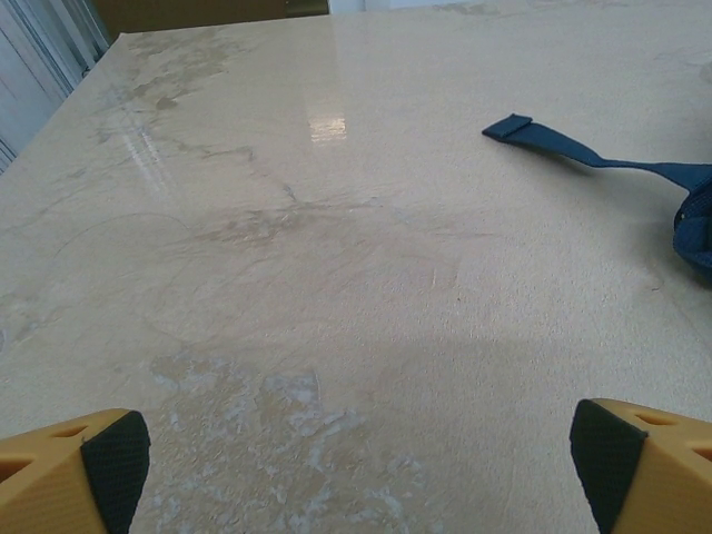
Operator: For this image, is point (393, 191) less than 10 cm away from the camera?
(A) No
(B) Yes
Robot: (A) No
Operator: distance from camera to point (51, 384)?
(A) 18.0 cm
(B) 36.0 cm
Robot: (A) 18.0 cm
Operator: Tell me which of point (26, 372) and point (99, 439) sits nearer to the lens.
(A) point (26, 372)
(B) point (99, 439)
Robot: (B) point (99, 439)
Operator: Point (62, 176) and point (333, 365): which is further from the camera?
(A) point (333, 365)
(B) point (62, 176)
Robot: (B) point (62, 176)
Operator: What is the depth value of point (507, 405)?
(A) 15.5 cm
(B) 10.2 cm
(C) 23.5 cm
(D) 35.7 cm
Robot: (A) 15.5 cm
